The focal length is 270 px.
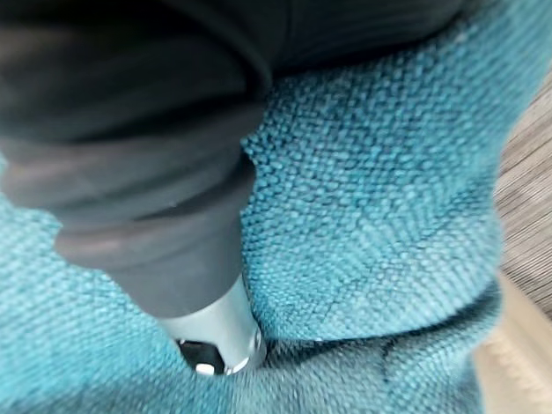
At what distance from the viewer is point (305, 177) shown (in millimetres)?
84

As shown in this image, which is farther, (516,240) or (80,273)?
(516,240)

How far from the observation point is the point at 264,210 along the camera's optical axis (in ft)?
0.283

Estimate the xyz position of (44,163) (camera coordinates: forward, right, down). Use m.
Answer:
(0.047, -0.042, -0.008)

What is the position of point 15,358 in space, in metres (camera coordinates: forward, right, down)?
(0.091, -0.096, 0.055)

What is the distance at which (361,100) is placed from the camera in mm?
68

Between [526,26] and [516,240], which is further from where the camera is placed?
[516,240]

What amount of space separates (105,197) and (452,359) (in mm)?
110

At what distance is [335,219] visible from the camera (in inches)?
3.45

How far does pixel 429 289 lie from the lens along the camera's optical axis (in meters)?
0.086

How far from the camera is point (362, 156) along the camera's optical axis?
0.079 m

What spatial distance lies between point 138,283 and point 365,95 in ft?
0.250

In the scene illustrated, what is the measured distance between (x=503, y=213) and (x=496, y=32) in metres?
0.511

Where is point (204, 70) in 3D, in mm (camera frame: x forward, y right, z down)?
(46, -12, -23)

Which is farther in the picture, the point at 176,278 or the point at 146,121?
the point at 176,278

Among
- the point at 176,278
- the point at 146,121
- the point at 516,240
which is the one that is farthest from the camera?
the point at 516,240

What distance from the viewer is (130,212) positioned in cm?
5.8

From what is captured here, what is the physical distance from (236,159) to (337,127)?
30 mm

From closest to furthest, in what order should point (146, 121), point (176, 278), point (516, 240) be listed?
point (146, 121) → point (176, 278) → point (516, 240)

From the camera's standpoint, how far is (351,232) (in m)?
0.088

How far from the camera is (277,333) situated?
93mm

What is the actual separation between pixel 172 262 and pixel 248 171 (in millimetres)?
31
